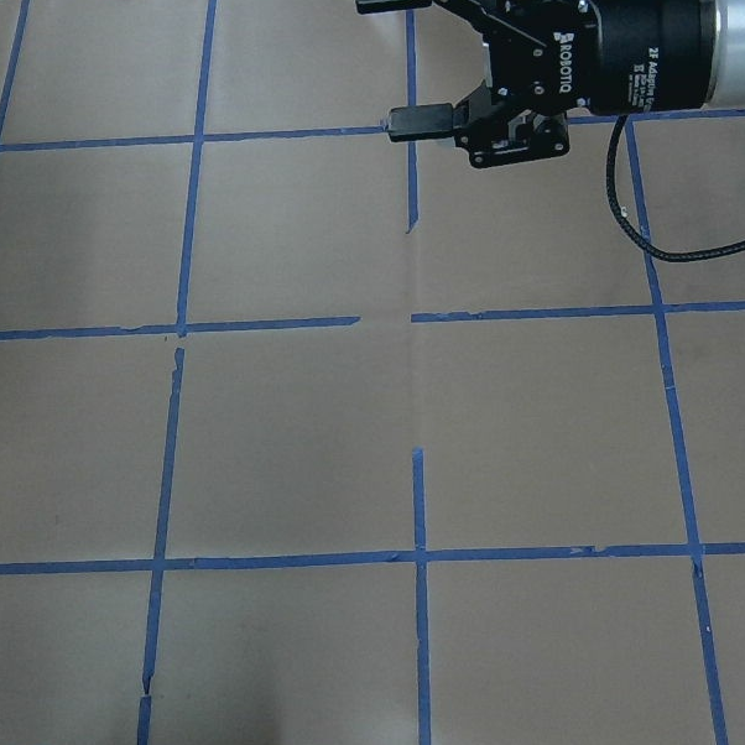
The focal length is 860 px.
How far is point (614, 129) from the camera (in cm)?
96.8
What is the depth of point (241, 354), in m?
0.876
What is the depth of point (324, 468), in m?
0.827
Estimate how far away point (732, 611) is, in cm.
75.0
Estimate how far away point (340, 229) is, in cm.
93.5
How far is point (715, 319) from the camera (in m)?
0.867
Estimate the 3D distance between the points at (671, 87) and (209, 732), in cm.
62.8
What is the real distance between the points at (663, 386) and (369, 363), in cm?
28.9
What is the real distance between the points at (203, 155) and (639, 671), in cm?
69.5
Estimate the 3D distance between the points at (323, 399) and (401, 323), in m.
0.111
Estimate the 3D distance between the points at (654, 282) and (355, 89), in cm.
40.6
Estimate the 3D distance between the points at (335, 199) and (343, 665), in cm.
47.7
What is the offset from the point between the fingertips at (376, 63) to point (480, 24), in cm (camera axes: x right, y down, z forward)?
5.2, -0.5, -4.7
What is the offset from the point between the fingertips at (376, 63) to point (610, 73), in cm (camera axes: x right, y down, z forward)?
11.6, 2.0, -4.8
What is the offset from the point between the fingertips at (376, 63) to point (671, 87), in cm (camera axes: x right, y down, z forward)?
14.7, 2.6, -4.5
